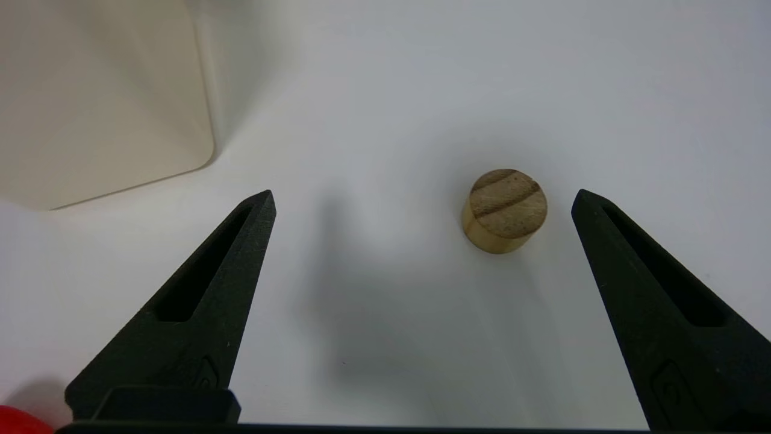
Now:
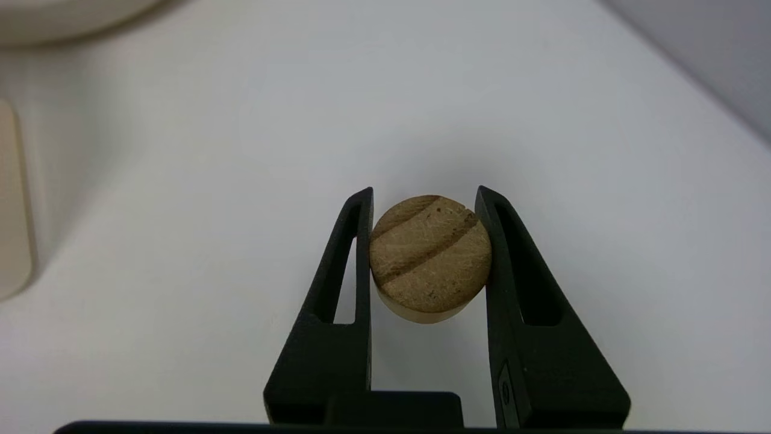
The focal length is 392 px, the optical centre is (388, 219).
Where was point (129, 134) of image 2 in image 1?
[286, 47]
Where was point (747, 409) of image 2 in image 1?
out of view
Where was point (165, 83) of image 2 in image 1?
[316, 5]
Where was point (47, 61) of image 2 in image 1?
out of view
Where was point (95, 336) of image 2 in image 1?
hidden
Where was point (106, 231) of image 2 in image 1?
[270, 125]
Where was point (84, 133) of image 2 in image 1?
[248, 43]
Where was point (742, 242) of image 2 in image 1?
out of view
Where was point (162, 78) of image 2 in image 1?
out of view
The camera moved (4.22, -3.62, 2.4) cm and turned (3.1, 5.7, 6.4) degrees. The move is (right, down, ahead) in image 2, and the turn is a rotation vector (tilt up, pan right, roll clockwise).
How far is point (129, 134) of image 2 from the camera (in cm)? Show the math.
Same point in image 1: (286, 47)
Lens distortion: small
Corrected for the turn = (286, 47) rotated by (-3.1, -5.7, -6.4) degrees = (228, 81)
Parallax in x = 228 − 129 = 99 px
Pixels from centre = 228 − 388 = -160 px
Depth = (focal length × move right − pixels from centre × move ahead) / parallax = (392 × 4.22 − (-160) × 2.4) / 99 = (1654.24 − (-384)) / 99 = 2038.24 / 99 = 20.6 cm
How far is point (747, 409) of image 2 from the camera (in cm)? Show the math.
Same point in image 1: out of view, so can't triangulate
Estimated depth ≈ 15.9 cm
